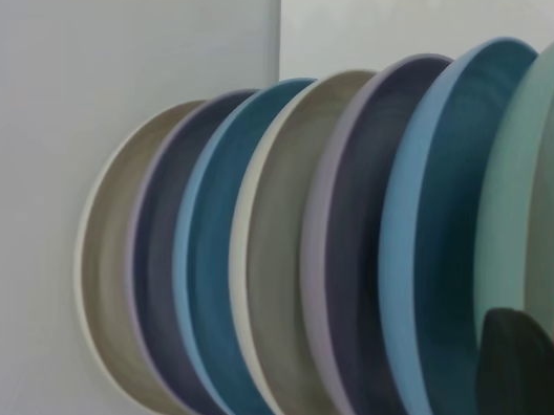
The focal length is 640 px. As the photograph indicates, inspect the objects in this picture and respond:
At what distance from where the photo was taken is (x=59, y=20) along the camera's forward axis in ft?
1.351

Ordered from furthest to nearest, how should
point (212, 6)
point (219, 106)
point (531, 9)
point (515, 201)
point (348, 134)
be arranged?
point (212, 6)
point (531, 9)
point (219, 106)
point (348, 134)
point (515, 201)

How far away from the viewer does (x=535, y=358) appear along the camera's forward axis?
0.344ft

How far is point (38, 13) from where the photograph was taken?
0.404 metres

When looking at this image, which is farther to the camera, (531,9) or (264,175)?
(531,9)

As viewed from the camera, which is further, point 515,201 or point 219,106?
point 219,106

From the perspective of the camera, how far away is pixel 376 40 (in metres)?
0.463

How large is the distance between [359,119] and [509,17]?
19.6 cm

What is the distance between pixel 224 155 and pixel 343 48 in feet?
0.683

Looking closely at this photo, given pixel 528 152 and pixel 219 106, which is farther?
pixel 219 106

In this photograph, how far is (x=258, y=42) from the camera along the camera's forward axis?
0.506 metres

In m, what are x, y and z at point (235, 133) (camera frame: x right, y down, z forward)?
(-0.020, -0.036, 0.314)

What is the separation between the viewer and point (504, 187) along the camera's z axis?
22.2 centimetres

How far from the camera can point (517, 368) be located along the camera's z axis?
103mm

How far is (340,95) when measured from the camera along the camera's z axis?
1.028ft

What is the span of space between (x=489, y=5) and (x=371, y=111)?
191mm

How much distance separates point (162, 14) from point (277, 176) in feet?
0.723

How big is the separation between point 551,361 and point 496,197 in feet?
0.418

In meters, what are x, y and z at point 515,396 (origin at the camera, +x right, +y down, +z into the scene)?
(0.036, 0.029, 0.097)

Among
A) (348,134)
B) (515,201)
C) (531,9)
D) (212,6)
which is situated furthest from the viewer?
(212,6)

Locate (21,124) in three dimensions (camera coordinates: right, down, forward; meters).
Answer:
(-0.155, -0.051, 0.402)

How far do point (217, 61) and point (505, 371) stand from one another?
1.348 ft

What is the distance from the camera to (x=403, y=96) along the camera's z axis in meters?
0.288
